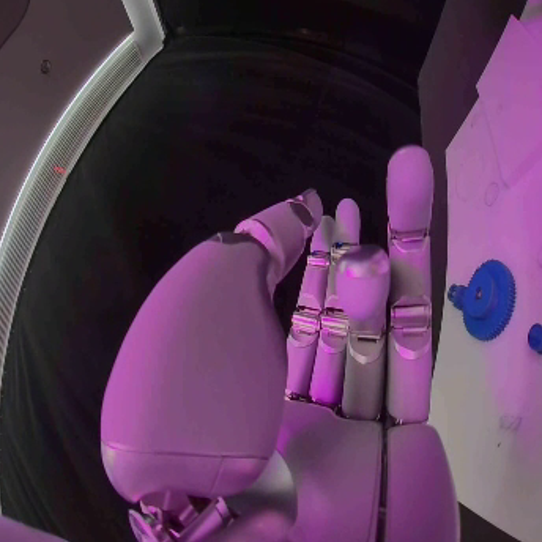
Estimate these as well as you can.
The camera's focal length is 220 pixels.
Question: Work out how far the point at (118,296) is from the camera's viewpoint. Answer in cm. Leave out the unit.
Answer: 63.8

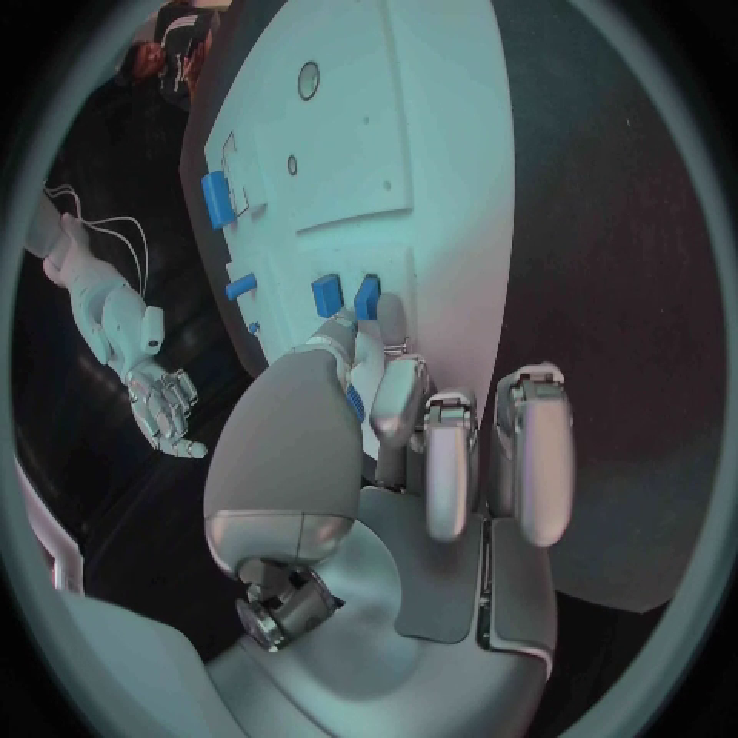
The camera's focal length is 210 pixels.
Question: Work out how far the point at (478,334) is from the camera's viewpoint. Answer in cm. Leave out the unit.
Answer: 10.9

